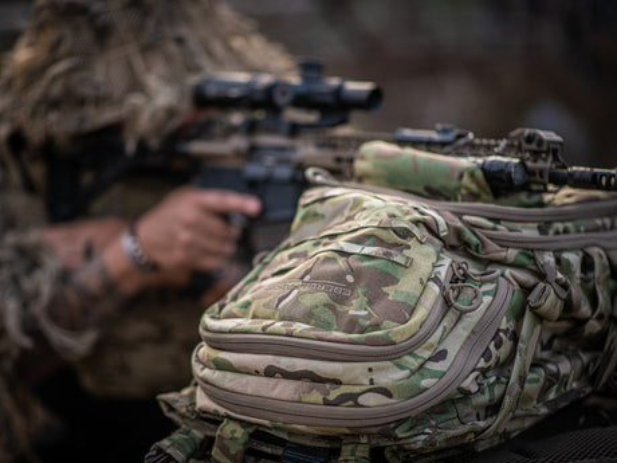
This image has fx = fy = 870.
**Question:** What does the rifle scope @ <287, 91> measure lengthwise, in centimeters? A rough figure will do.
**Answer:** 24 cm.

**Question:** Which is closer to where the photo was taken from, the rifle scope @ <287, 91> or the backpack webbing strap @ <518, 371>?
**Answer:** The backpack webbing strap.

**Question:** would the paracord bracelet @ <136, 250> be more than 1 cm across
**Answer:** Yes.

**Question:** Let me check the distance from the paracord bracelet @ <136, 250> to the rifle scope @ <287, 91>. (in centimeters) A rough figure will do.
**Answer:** 34 cm.

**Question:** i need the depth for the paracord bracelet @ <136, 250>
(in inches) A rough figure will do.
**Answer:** 50 in.

